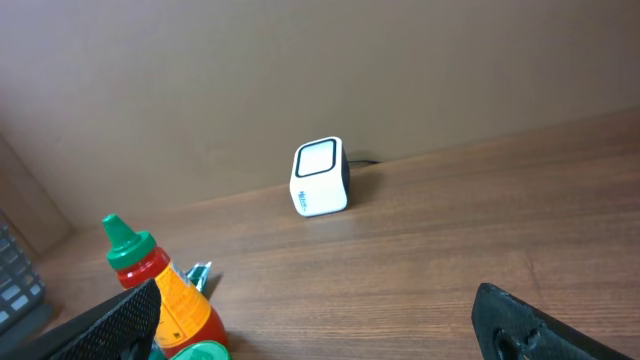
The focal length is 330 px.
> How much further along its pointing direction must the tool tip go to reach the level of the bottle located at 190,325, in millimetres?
150mm
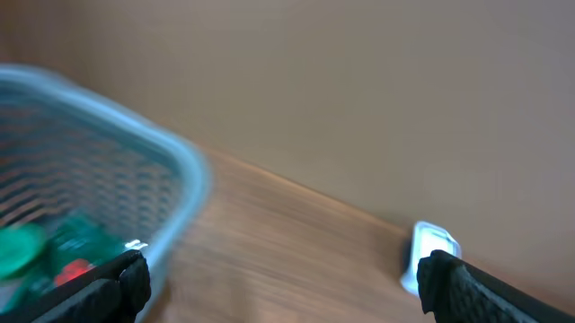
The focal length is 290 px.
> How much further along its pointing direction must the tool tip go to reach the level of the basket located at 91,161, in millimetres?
270mm
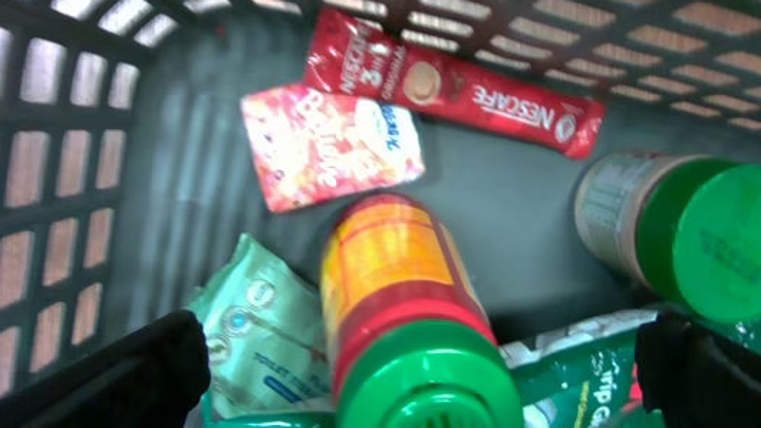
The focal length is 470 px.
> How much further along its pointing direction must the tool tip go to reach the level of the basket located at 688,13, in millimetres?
73mm
